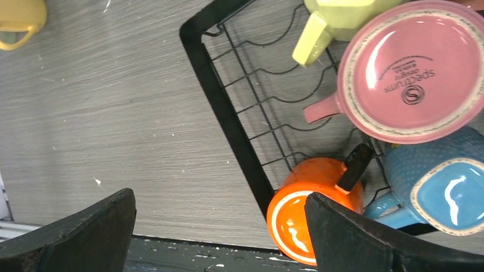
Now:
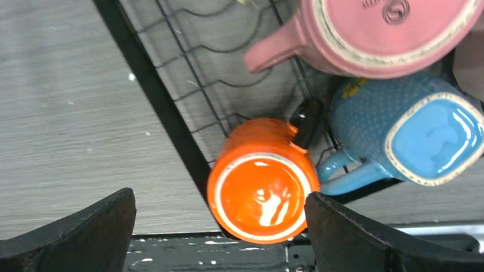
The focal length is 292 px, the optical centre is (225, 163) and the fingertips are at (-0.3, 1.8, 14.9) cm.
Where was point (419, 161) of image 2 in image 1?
[443, 213]
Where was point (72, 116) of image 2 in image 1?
[173, 144]
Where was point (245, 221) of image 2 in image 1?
[295, 244]
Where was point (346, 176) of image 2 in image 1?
[386, 217]
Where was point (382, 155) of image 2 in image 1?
[410, 204]
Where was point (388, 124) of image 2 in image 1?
[414, 179]
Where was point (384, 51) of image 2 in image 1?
[402, 125]
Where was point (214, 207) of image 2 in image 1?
[271, 230]
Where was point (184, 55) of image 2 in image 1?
[259, 104]
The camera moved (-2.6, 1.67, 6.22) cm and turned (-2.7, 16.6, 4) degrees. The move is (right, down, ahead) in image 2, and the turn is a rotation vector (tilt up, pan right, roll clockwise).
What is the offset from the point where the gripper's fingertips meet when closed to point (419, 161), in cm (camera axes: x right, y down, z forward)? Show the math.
Match in image 1: (443, 213)
Lens distortion: small
Without the rotation = (443, 213) rotated by (2.7, -16.6, -4) degrees = (333, 182)
Disparity in x = 333 − 419 = -86 px
Pixels from centre = 333 − 225 = 108 px
Depth = (focal length × move right − pixels from centre × move ahead) ÷ disparity = (292 × (-2.6) − 108 × 6.22) ÷ (-86) = (-759.2 − 671.76) ÷ (-86) = -1430.96 ÷ (-86) = 16.6 cm
Right of the camera = (x − centre x) × depth ÷ focal length = (419 − 225) × 16.6 ÷ 292 = 11.0 cm
Down from the camera = (y − centre y) × depth ÷ focal length = (161 − 163) × 16.6 ÷ 292 = -0.1 cm
Offset = (right, down, depth) − fingertips = (11.0, -0.1, 16.6) − (-0.3, 1.8, 14.9) = (11.3, -1.9, 1.7) cm
Is that point where the fingertips would close? no
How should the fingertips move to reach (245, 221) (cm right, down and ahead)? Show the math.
Match in image 1: (295, 244)
Lens distortion: small
Without the rotation = (295, 244) rotated by (2.7, -16.6, -4) degrees = (214, 225)
Disparity in x = 214 − 245 = -31 px
Pixels from centre = 214 − 225 = -11 px
Depth = (focal length × move right − pixels from centre × move ahead) ÷ disparity = (292 × (-2.6) − (-11) × 6.22) ÷ (-31) = (-759.2 − (-68.42)) ÷ (-31) = -690.78 ÷ (-31) = 22.3 cm
Right of the camera = (x − centre x) × depth ÷ focal length = (245 − 225) × 22.3 ÷ 292 = 1.5 cm
Down from the camera = (y − centre y) × depth ÷ focal length = (221 − 163) × 22.3 ÷ 292 = 4.4 cm
Offset = (right, down, depth) − fingertips = (1.5, 4.4, 22.3) − (-0.3, 1.8, 14.9) = (1.8, 2.6, 7.4) cm
Is that point where the fingertips would close? no
